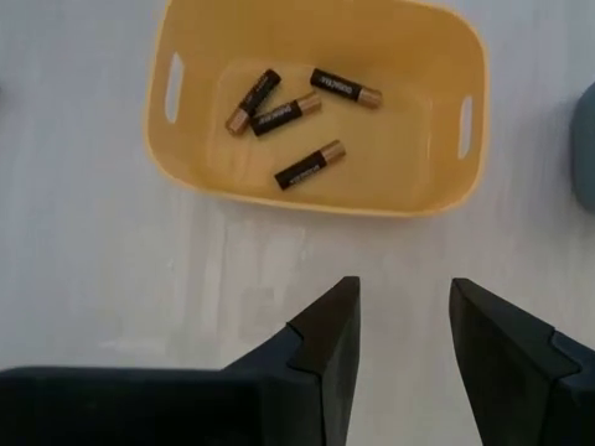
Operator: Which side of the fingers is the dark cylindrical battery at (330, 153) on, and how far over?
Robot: left: 0.026 metres
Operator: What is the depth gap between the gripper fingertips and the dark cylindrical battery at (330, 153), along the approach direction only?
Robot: about 0.134 metres
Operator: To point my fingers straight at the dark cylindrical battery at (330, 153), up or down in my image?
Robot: up
